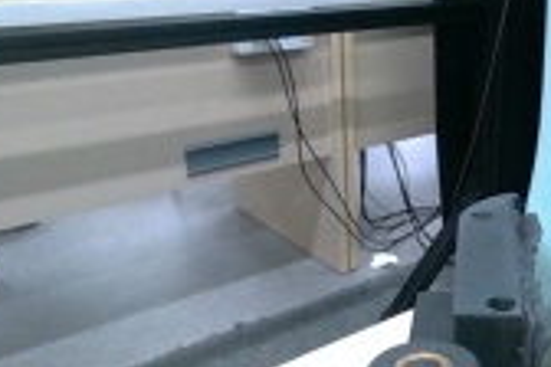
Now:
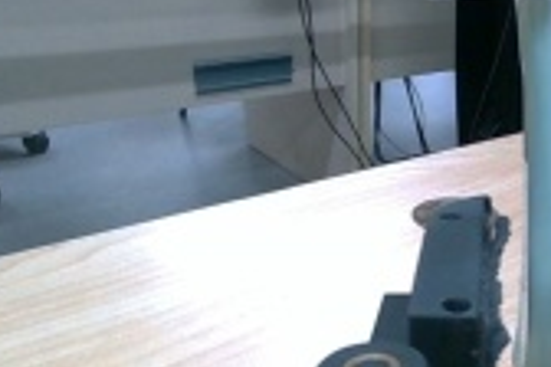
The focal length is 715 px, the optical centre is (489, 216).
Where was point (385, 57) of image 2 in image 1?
[368, 126]
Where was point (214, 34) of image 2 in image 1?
[204, 118]
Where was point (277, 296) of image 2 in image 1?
out of view
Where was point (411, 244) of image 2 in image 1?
out of view
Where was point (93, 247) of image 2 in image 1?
out of view
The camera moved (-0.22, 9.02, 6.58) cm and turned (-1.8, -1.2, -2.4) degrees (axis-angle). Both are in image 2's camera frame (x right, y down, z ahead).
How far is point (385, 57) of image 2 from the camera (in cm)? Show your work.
Same point in image 1: (368, 126)
Lens distortion: small
Without the rotation = (368, 126) rotated by (1.8, 1.2, 2.4) degrees = (387, 99)
Disparity in y = 99 − 57 = 42 px
Pixels from centre = 99 − 216 = -117 px
Depth = (focal length × move down − pixels from centre × move ahead) / disparity = (715 × 9.02 − (-117) × 6.58) / 42 = (6449.3 − (-769.86)) / 42 = 7219.16 / 42 = 171.9 cm
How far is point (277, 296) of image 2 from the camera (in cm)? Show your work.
Same point in image 1: out of view, so can't triangulate
Depth ≈ 31.4 cm
